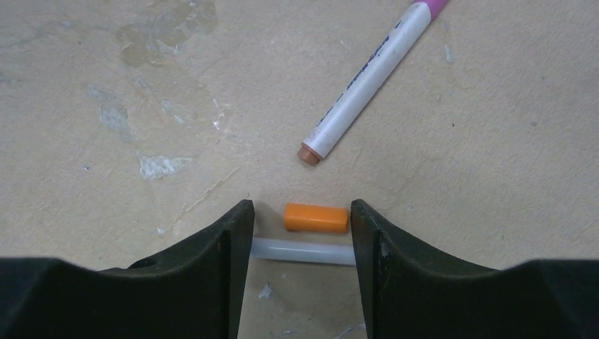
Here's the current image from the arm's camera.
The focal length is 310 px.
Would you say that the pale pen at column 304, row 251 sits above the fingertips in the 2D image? no
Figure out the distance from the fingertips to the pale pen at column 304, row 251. approx. 2.3 cm
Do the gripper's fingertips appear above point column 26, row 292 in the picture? yes
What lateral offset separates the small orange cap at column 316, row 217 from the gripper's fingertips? 0.7 cm to the right
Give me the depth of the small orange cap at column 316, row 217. approx. 14.7 cm
